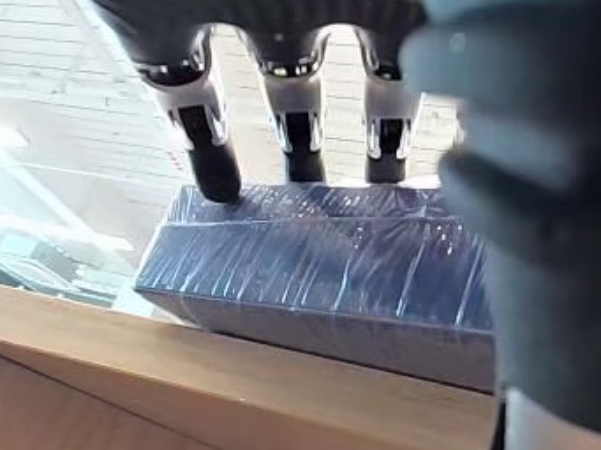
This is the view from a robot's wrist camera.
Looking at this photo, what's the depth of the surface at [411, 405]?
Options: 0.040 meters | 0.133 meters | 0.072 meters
0.133 meters
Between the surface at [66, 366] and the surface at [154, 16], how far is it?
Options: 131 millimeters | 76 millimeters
131 millimeters
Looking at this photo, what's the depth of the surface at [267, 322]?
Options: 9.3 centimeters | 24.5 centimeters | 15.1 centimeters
15.1 centimeters
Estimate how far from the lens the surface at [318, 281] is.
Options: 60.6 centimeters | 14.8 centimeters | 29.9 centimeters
14.8 centimeters
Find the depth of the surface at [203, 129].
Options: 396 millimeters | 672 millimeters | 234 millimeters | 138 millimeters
138 millimeters
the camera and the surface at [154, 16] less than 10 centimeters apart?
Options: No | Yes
Yes
